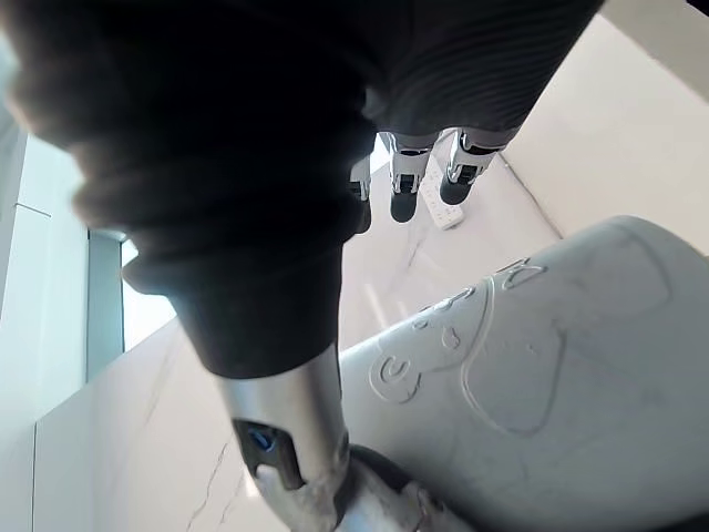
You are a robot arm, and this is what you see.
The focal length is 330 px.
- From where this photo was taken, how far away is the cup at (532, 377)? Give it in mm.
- About 66 millimetres.
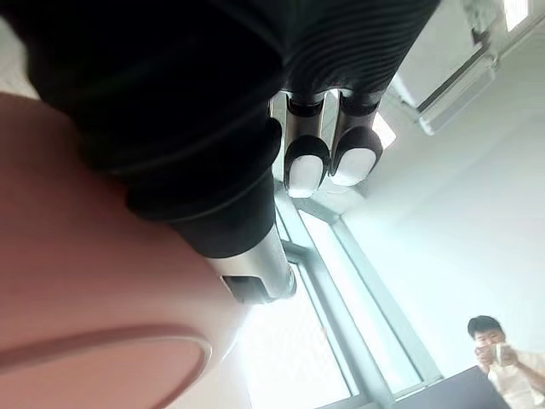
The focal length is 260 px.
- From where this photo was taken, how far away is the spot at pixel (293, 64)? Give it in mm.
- About 73 millimetres.
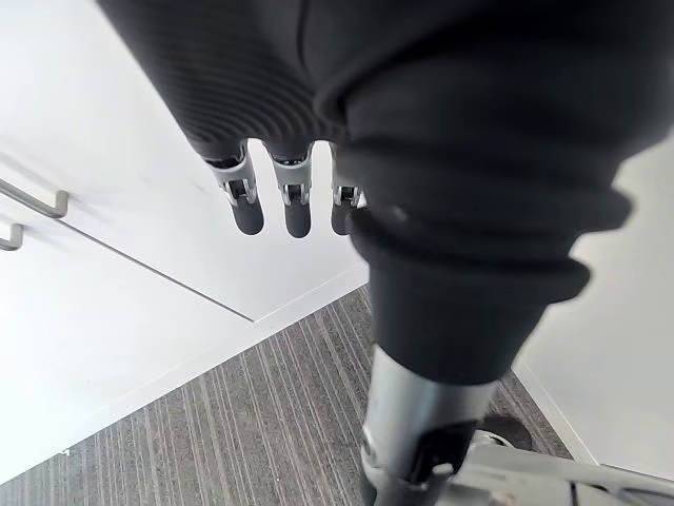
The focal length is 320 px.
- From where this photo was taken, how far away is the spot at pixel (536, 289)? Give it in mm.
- About 60 millimetres.
